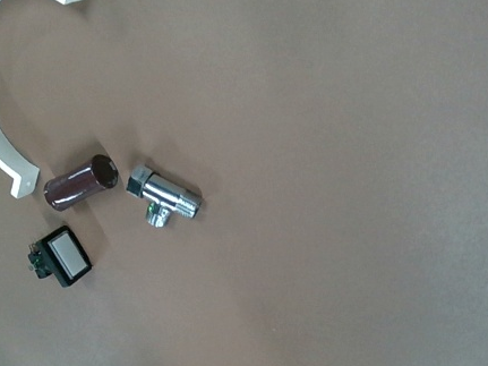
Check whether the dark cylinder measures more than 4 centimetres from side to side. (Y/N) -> N.
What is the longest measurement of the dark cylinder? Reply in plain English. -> At its longest, the dark cylinder measures roughly 6.6 centimetres.
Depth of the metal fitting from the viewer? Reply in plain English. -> Looking through the camera, the metal fitting is about 34.2 centimetres away.
